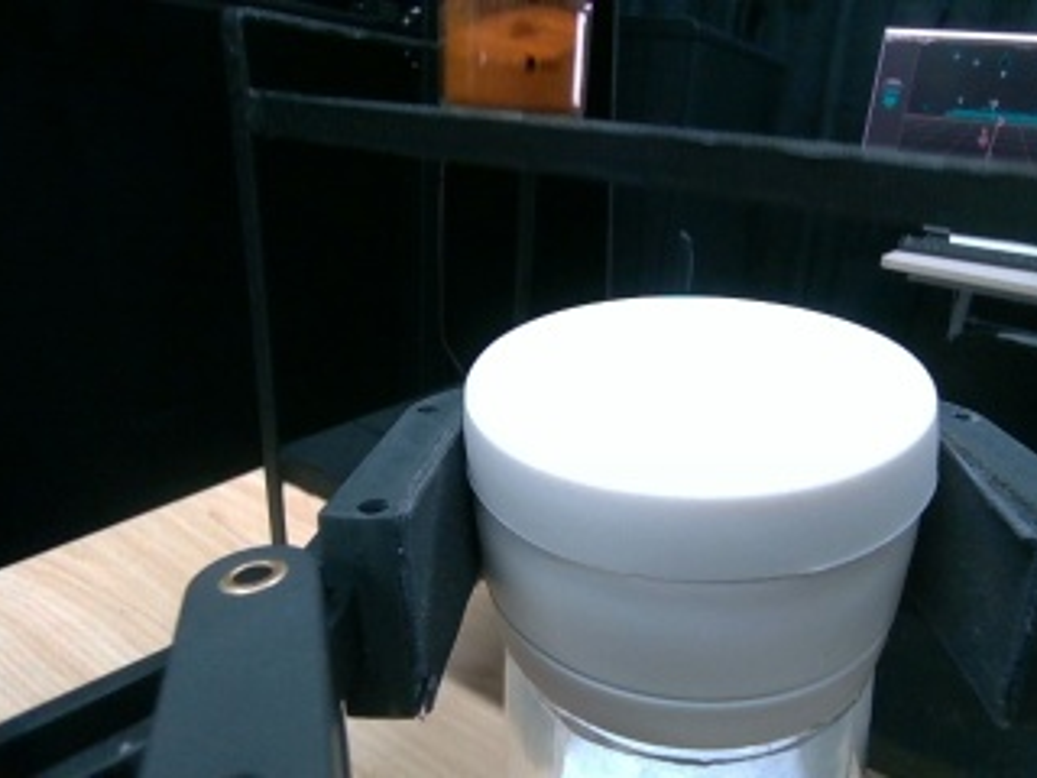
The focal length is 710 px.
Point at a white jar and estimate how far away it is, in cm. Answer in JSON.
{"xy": [701, 504], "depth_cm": 6.4}
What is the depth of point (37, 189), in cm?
93.2
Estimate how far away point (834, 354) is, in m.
0.090
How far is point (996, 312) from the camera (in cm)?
152.1
